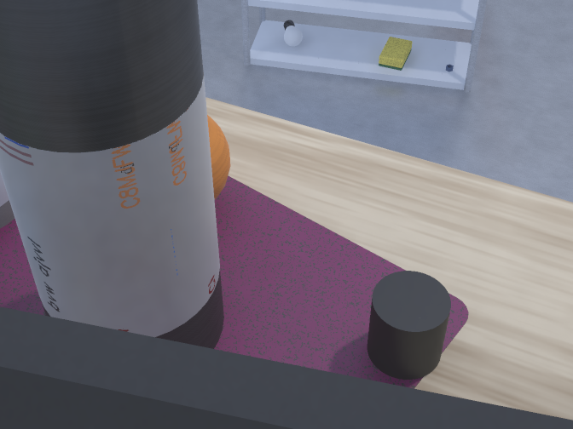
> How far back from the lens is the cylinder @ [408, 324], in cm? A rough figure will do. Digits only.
41
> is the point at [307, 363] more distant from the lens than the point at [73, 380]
yes
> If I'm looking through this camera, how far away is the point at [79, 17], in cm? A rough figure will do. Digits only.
28
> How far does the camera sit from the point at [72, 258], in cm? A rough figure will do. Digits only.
37
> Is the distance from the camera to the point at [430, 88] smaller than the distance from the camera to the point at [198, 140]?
no
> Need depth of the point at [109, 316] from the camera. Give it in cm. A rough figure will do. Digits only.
39
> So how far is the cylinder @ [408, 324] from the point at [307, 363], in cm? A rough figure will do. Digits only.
6
